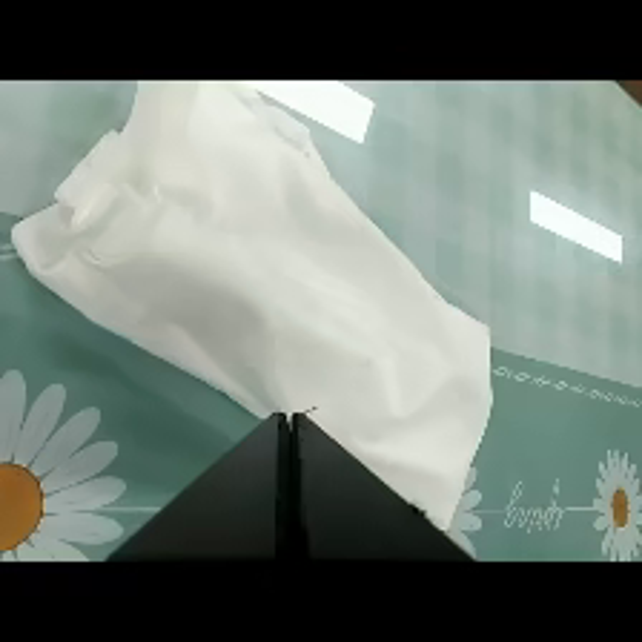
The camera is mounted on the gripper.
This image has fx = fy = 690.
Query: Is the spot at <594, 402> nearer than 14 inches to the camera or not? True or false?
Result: false
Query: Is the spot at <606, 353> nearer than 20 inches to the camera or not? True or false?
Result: false
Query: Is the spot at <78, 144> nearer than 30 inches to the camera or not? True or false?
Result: true
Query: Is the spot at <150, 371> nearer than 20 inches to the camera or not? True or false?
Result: true
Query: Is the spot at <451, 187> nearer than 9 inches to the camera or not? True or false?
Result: false
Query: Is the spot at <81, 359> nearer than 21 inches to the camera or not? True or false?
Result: true
